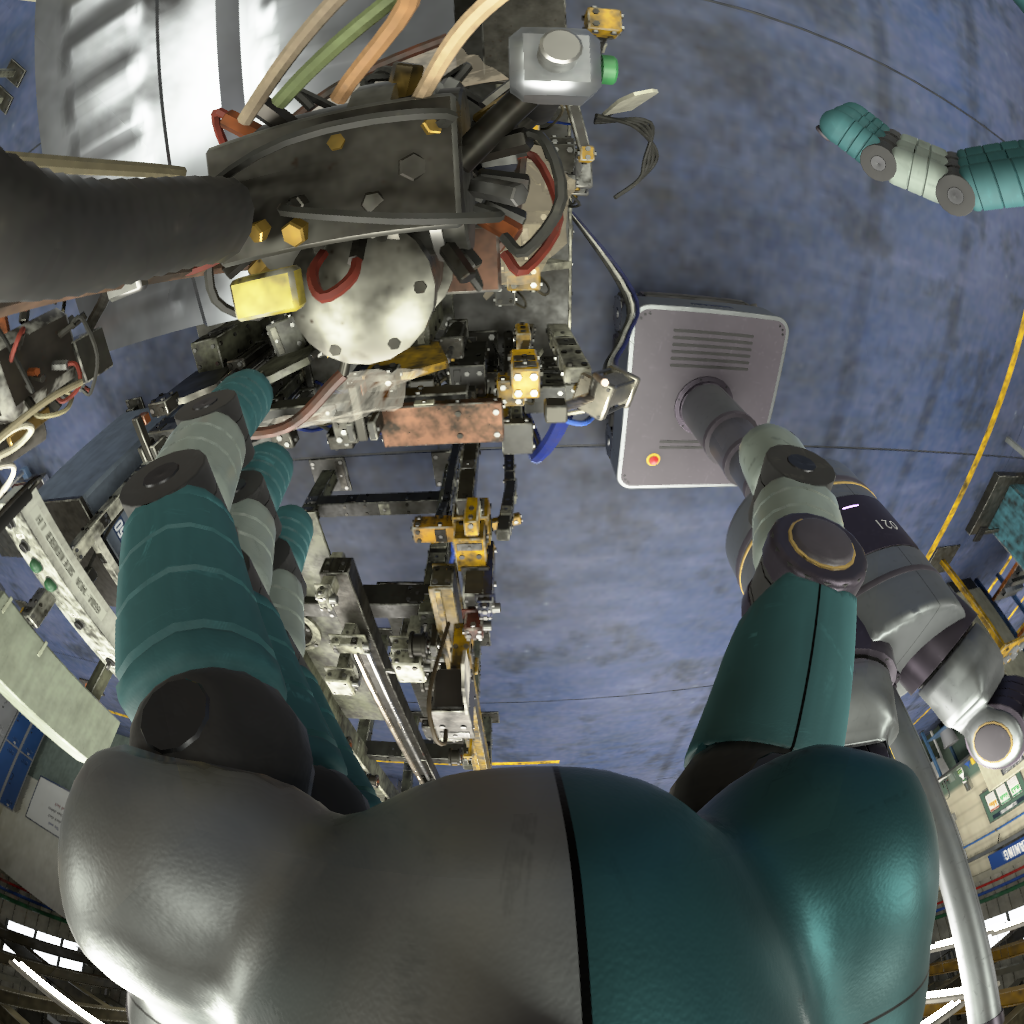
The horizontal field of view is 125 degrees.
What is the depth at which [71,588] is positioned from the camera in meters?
0.864

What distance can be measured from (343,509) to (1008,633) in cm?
437.9

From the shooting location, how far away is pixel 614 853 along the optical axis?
3.1 cm

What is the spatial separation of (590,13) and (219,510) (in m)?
0.956

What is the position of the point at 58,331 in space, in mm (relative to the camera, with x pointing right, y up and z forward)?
(-731, 291, 459)

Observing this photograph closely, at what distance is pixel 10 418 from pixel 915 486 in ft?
10.956

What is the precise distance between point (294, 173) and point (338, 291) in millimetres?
90

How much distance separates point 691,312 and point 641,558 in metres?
1.247

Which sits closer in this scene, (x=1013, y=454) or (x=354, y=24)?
(x=354, y=24)

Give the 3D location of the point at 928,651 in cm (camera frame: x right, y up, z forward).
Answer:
(66.8, -22.4, 51.6)

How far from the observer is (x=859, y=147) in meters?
0.171

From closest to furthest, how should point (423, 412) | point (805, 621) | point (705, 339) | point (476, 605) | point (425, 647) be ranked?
point (805, 621) < point (423, 412) < point (476, 605) < point (425, 647) < point (705, 339)

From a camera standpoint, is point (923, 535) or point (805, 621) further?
point (923, 535)

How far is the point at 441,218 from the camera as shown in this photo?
22.2cm

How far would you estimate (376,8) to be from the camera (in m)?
0.129

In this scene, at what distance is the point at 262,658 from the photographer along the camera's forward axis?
67 mm

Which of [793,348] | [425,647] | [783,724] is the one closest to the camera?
[783,724]

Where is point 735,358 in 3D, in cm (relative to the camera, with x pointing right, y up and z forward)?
(68.9, 47.3, 127.7)

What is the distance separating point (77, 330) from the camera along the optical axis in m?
1.324

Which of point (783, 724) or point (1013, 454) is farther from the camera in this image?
point (1013, 454)

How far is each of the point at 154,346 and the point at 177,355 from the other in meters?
0.129

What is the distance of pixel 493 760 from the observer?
3565mm

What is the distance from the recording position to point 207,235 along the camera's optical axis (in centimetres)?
17.5
